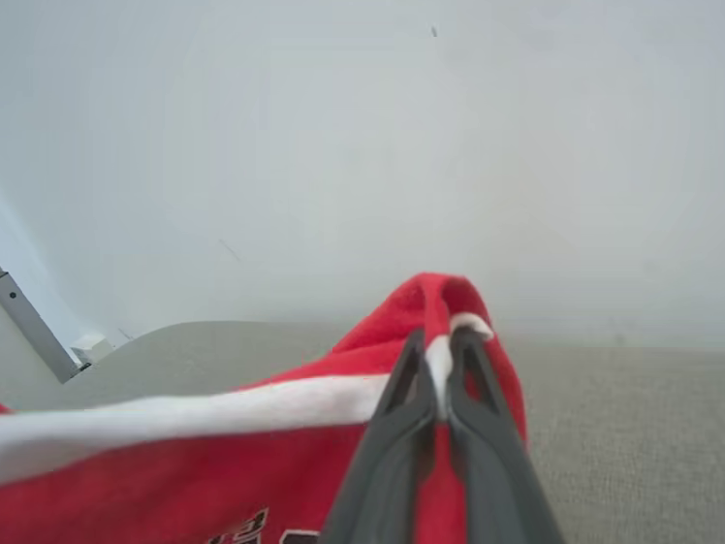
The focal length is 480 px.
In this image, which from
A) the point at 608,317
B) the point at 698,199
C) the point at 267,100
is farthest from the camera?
the point at 267,100

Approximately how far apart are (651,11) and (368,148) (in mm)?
264

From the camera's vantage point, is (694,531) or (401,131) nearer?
(694,531)

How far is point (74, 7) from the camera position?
1.930 ft

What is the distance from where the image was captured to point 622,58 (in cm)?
32.6

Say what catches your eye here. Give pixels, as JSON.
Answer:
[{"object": "red garment", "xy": [31, 526]}]

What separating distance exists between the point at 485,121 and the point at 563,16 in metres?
0.099

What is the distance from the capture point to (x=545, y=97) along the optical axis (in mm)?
367

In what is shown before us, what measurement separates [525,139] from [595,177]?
67mm

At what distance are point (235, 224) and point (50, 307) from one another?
555 millimetres

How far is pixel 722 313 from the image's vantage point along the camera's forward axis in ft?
1.206

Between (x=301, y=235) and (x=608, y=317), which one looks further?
(x=301, y=235)

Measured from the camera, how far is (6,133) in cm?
78.0

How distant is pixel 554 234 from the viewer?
415 mm

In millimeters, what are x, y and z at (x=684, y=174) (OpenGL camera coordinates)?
(251, 78, -337)

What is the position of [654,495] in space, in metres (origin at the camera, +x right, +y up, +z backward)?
(0.130, -0.101, -0.191)

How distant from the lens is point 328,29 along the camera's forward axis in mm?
439

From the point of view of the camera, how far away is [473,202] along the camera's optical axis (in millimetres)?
442
